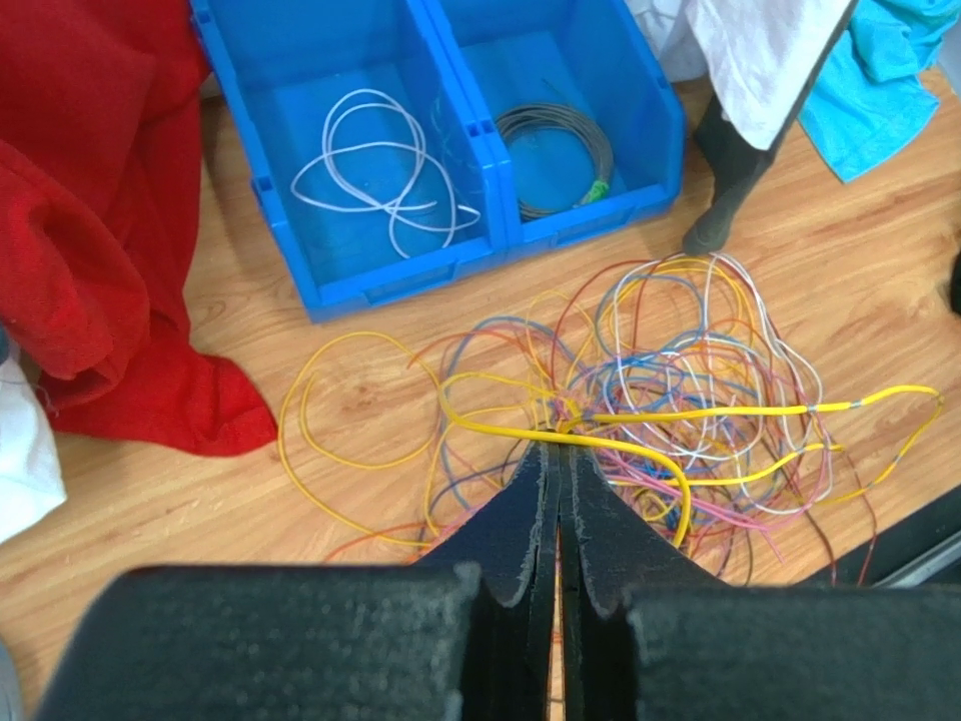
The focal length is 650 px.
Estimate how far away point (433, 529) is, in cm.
47.5
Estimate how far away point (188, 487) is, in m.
0.45
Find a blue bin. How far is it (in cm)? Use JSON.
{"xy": [298, 51], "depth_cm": 52.4}
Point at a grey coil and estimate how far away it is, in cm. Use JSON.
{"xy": [543, 116], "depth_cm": 58.0}
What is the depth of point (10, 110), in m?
0.29
